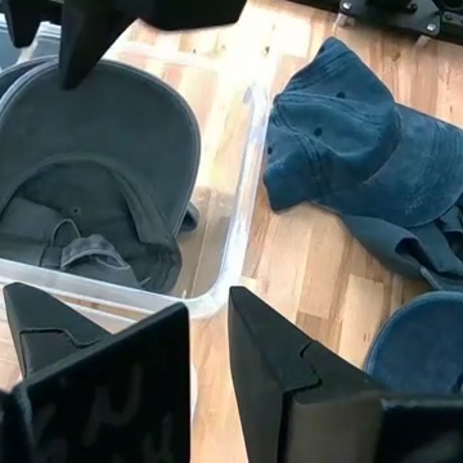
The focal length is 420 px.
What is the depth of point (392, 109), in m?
0.416
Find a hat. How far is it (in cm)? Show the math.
Location: (439, 198)
Edge pixels: (389, 267), (461, 129)
Apparent span = √((461 - 389)² + (267 - 129)²) = 156 px
Physical span ≈ 16.3 cm
Distance = focal length × physical span / apparent span = 420 × 16.3 / 156 = 43.9 cm
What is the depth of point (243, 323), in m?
0.084
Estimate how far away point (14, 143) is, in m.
0.288
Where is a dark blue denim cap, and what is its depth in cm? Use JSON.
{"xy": [459, 345], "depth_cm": 37.0}
